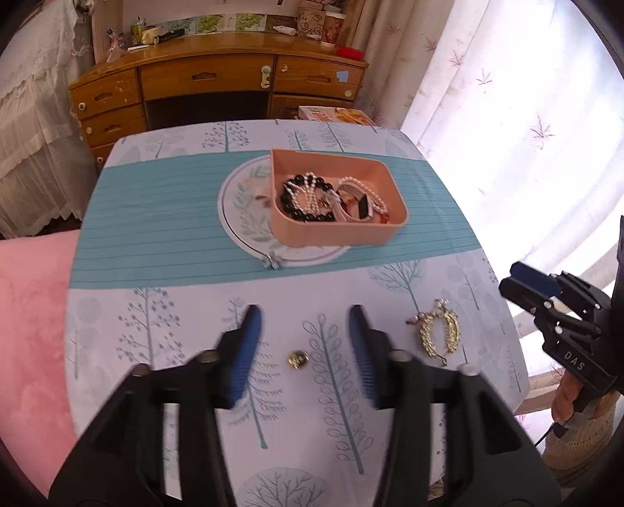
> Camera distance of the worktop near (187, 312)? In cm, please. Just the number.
22.8
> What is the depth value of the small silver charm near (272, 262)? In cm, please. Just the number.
27.3
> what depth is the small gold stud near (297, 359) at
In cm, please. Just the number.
22.4
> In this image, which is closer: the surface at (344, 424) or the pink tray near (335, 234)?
surface at (344, 424)
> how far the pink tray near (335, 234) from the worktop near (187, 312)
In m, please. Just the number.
0.191
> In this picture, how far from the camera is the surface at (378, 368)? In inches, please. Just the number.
2.8
